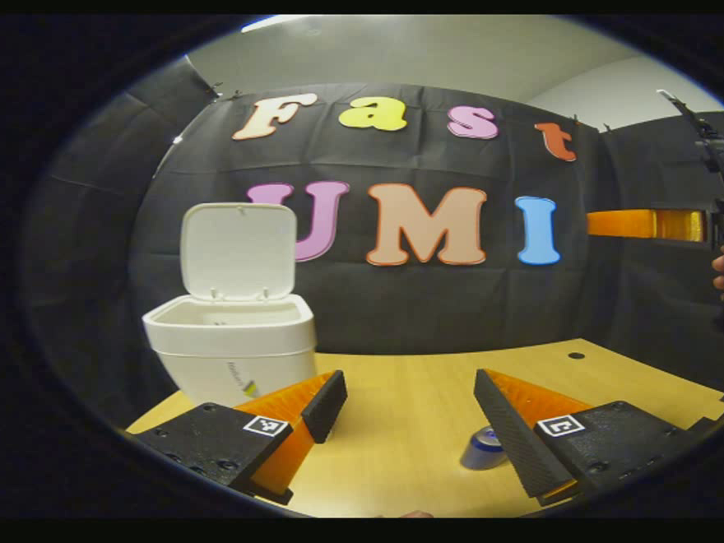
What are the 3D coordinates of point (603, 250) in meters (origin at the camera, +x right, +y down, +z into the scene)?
(0.839, -0.085, 0.613)

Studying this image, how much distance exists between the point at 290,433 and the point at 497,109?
3.587ft

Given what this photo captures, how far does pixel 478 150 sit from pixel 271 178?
66.1cm

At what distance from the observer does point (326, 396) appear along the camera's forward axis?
120mm

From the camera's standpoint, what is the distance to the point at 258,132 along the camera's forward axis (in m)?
0.743

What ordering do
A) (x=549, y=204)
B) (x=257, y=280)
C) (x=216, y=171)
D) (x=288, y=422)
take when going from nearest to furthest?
(x=288, y=422), (x=257, y=280), (x=549, y=204), (x=216, y=171)

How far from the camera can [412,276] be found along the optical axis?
2.326 feet

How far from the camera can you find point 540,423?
2.36 inches

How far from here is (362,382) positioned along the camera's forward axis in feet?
1.859

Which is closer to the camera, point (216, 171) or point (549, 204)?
point (549, 204)

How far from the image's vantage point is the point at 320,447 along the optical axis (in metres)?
0.318

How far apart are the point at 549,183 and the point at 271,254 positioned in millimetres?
856

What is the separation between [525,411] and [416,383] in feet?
1.744

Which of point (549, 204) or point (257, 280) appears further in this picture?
point (549, 204)

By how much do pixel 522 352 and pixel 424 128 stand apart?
911mm

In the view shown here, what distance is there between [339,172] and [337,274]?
13.31 inches

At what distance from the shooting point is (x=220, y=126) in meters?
0.742

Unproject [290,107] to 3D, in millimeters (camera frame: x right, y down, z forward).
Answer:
(-306, -675, 752)

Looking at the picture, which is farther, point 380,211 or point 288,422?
point 380,211

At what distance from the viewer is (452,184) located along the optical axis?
685mm

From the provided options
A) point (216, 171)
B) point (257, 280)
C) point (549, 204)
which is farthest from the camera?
point (216, 171)

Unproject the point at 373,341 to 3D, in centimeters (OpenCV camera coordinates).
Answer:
(2.7, 23.7, 74.4)

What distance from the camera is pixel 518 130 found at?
2.196 ft
